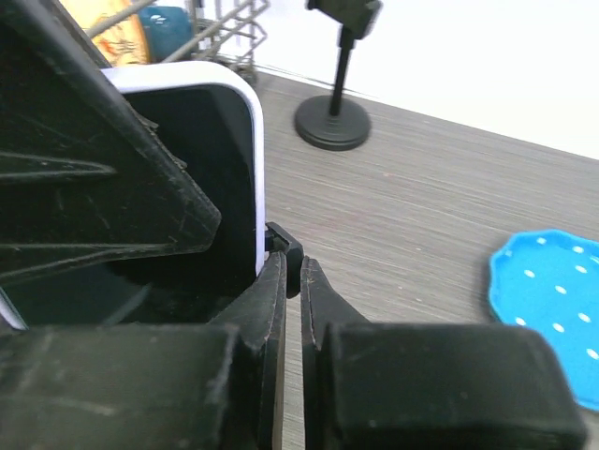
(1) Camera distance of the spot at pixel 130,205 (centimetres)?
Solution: around 9.1 cm
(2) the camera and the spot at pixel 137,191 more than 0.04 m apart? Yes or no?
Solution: yes
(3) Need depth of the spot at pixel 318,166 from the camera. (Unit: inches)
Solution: around 18.8 in
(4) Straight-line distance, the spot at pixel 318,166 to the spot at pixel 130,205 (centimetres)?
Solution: around 39.8 cm
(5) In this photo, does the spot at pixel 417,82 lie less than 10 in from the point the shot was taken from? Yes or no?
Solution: no
